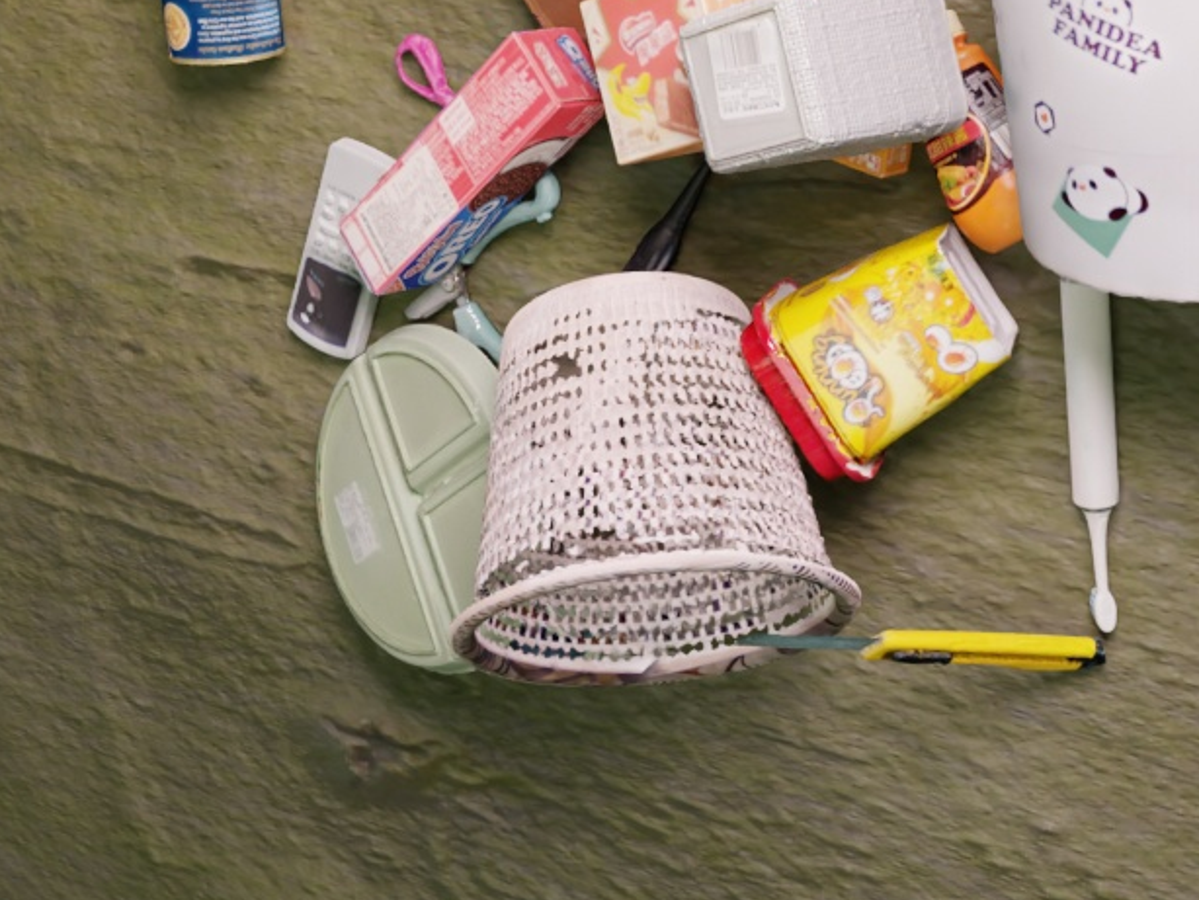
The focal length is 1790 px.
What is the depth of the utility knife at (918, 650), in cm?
102.5
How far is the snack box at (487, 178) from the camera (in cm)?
108.6
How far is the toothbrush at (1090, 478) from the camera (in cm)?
101.3
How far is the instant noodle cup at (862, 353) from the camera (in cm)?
100.7
